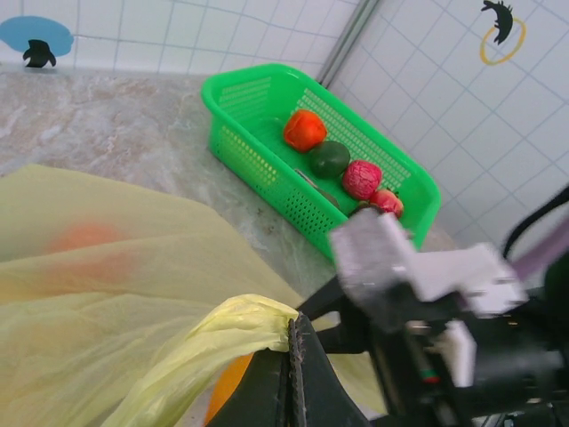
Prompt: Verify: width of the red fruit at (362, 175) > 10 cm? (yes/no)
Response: no

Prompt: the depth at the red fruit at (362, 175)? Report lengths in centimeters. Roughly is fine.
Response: Around 58 cm.

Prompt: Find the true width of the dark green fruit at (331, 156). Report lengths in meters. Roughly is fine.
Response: 0.07 m or so.

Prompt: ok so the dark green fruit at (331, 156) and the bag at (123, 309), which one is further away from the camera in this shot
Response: The dark green fruit sits farther back.

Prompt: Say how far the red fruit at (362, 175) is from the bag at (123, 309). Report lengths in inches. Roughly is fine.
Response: The distance is about 16 in.

